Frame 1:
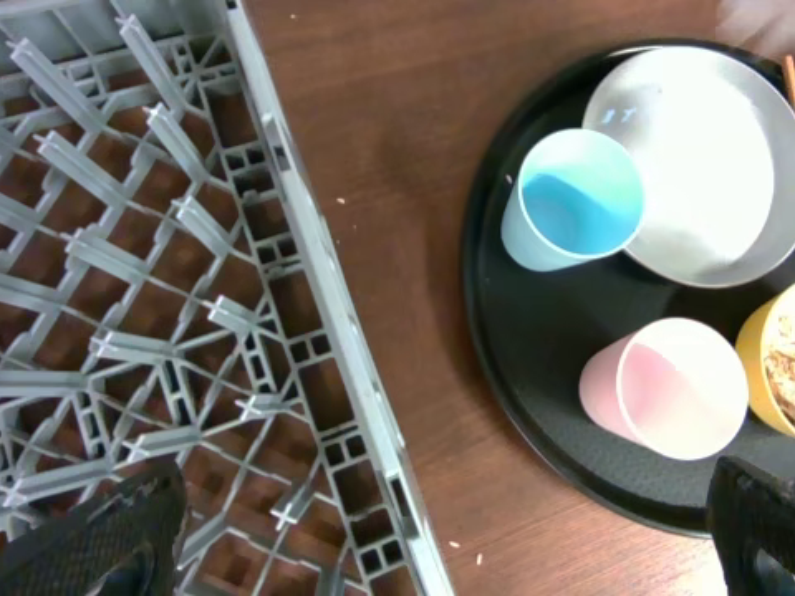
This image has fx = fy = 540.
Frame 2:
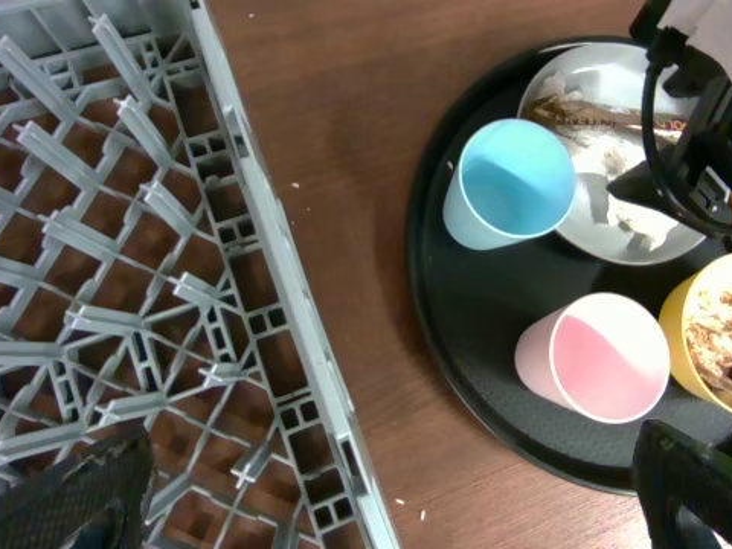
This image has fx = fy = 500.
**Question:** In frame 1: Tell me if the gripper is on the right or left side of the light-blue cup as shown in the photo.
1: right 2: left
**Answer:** 2

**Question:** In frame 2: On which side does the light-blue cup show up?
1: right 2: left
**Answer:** 1

